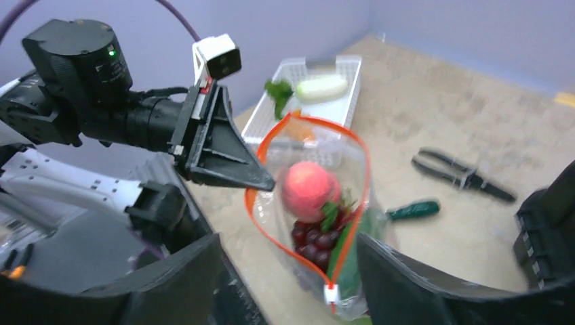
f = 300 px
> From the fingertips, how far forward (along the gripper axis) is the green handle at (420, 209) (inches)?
Approx. 8.8in.
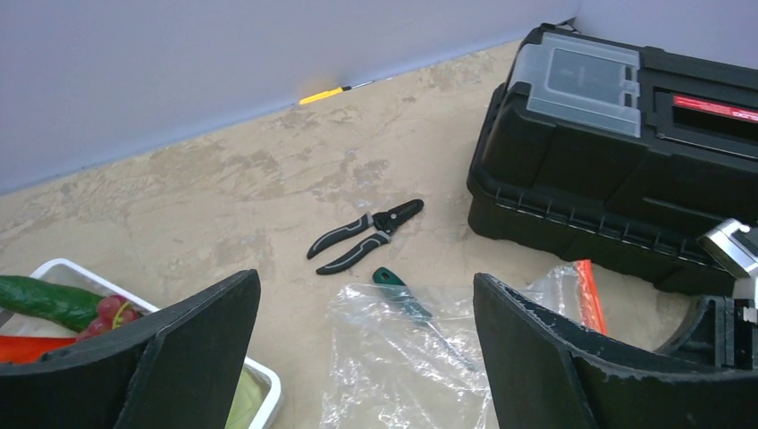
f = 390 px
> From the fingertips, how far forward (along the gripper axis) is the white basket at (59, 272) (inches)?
Approx. 5.7in.
